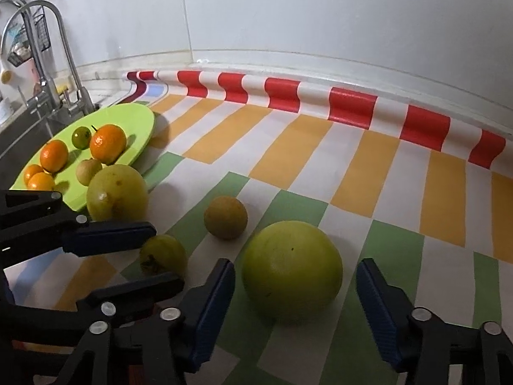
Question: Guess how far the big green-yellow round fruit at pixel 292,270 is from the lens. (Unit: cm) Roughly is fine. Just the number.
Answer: 10

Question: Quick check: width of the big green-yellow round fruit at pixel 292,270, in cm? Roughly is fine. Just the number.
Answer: 5

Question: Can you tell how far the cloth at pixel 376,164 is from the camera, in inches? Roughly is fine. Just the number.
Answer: 8

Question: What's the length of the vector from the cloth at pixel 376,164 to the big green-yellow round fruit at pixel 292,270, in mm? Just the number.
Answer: 143

